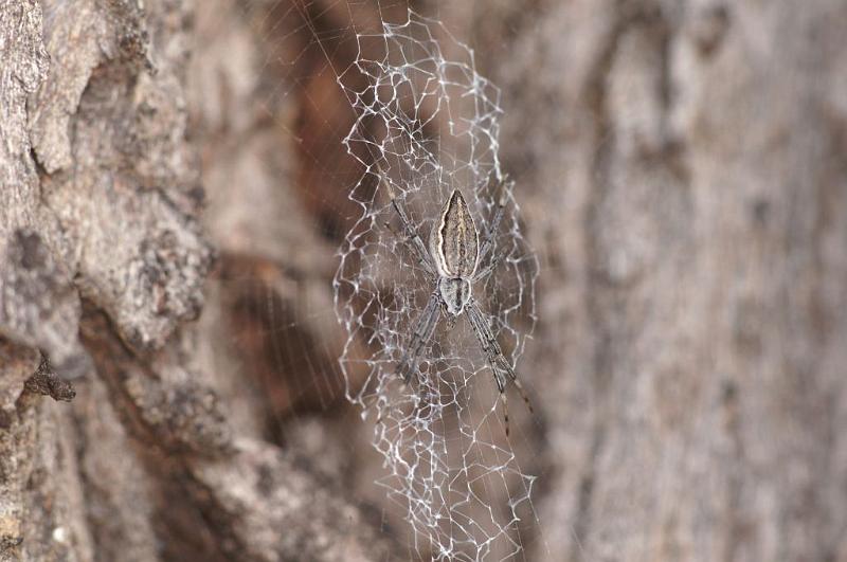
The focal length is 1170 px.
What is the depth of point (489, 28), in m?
0.070
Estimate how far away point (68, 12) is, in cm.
5.1
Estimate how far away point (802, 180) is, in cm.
7.7
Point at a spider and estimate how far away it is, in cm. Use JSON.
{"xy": [456, 285], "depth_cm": 6.8}
